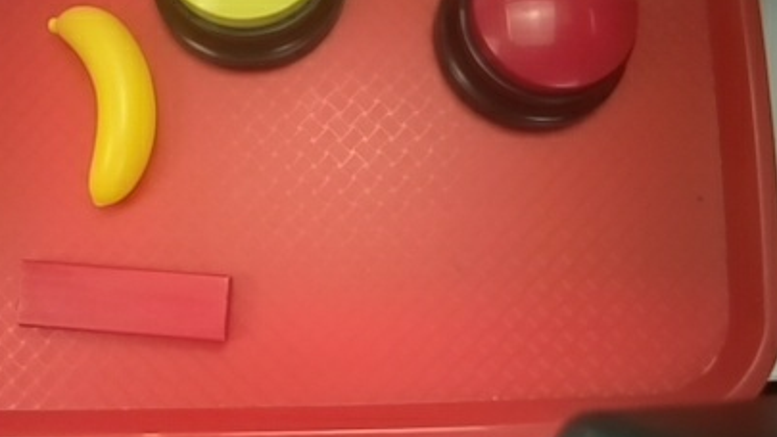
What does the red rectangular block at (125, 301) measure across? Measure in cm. 2.8 cm
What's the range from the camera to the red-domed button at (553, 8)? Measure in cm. 25.6 cm
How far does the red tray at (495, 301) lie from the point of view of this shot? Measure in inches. 11.3 in
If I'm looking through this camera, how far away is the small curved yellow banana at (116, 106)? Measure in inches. 10.6 in
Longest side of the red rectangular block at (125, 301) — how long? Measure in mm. 92 mm
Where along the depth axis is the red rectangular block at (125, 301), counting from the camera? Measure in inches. 10.8 in
